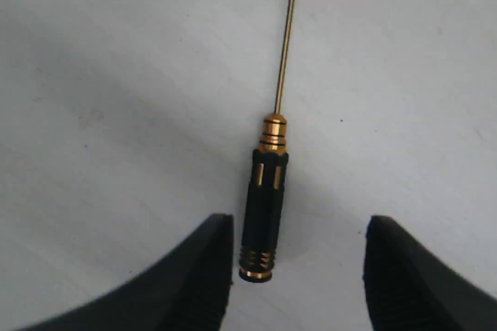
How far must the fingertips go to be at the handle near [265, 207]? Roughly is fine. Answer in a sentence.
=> The handle near [265, 207] is 9 centimeters away.
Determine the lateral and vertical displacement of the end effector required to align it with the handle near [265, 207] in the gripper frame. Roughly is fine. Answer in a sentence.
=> Move the gripper 2 centimeters to the left and 3 centimeters down.
